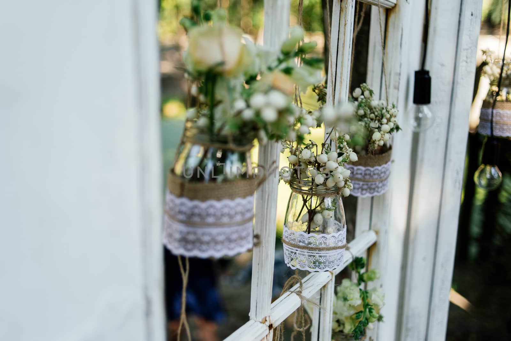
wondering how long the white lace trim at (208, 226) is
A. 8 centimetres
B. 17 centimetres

A

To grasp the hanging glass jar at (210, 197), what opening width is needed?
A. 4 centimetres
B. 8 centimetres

B

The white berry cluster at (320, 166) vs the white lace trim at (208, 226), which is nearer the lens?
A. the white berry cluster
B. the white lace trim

B

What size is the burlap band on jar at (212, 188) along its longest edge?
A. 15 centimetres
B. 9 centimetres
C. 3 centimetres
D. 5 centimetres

B

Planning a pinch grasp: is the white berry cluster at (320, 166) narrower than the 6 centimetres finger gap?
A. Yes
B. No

B

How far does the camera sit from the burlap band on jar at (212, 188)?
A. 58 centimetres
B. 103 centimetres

A

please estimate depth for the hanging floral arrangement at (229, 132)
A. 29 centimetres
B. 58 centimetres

B

